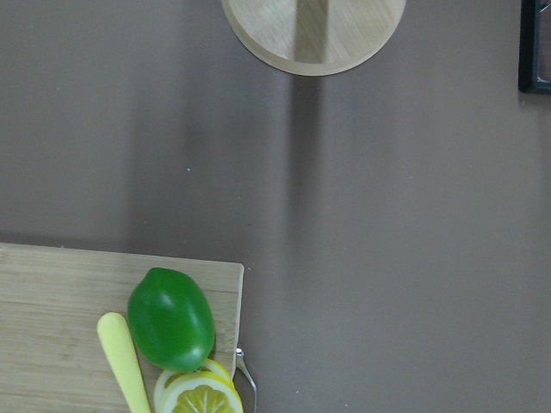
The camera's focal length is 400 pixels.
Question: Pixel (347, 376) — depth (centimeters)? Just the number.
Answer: 31.1

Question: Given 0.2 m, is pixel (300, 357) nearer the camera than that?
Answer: nope

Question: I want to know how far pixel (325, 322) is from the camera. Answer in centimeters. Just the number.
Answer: 31.3

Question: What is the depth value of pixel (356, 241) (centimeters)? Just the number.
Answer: 31.6

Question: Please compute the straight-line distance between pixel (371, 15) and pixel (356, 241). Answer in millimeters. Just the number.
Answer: 180

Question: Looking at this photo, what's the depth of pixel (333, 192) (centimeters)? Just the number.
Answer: 31.8

